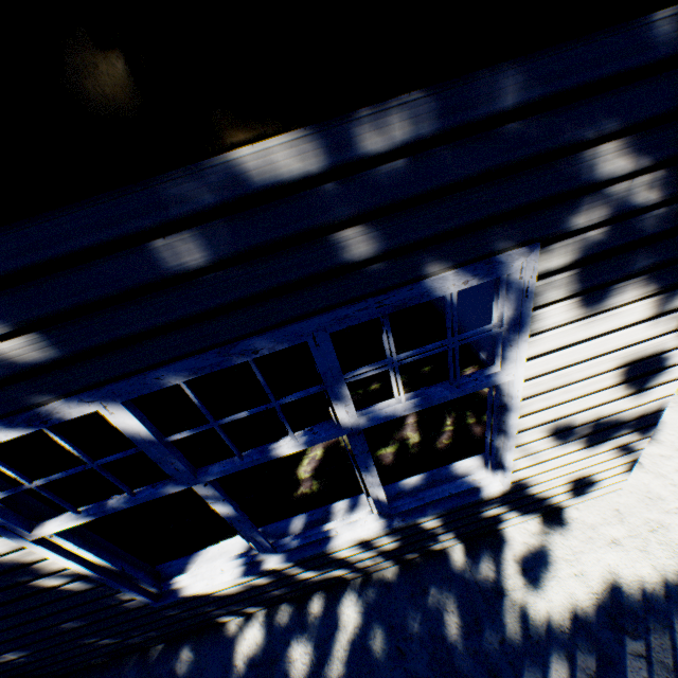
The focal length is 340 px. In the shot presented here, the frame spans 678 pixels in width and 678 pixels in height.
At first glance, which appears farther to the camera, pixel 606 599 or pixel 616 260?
pixel 606 599

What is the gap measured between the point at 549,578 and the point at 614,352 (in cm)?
209

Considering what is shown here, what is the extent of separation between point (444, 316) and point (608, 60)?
4.73m

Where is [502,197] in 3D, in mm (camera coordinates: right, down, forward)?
(601, -519, 1245)

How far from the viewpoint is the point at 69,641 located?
271cm

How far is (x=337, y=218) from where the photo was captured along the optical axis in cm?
117

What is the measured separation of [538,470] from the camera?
2.59m

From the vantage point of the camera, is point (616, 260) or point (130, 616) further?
point (130, 616)

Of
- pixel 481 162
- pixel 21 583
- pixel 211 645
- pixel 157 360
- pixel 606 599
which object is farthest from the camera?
pixel 211 645

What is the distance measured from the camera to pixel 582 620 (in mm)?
2559

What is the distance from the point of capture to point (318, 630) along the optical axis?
2.91 metres

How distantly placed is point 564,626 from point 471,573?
680mm

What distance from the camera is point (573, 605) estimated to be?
8.64 feet

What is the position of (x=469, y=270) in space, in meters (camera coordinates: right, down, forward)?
(0.54, -0.28, 1.39)

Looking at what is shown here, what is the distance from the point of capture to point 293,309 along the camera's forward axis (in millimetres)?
1347

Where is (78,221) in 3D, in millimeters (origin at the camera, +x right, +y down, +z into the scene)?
(-784, -353, 1022)

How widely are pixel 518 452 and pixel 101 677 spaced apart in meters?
4.12

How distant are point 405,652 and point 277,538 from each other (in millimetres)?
1328

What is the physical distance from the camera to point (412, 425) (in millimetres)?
4215

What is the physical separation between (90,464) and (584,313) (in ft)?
8.28

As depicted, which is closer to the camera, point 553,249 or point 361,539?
point 553,249

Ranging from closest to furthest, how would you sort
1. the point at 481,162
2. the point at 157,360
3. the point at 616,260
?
1. the point at 481,162
2. the point at 157,360
3. the point at 616,260

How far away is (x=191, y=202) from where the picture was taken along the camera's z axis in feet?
3.45
